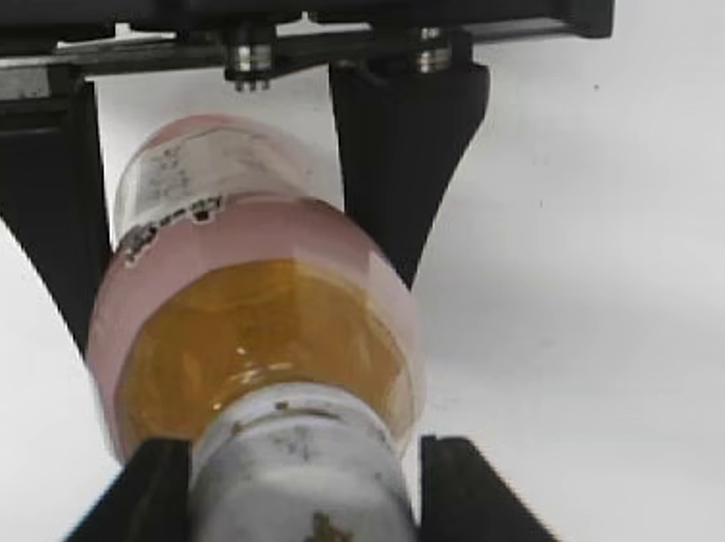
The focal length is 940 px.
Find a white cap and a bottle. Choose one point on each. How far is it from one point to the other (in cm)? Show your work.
White cap: at (299, 498), depth: about 11.4 cm
Bottle: at (256, 321), depth: about 14.8 cm
Difference across the image: about 2.2 cm
Depth difference = 14.8 - 11.4 = 3.4 cm
Total distance = sqrt(difference across the image^2 + depth difference^2) = sqrt(2.2^2 + 3.4^2) = 4.0 cm
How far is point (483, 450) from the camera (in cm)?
36.3
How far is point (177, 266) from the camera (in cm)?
15.6
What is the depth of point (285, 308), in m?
0.150
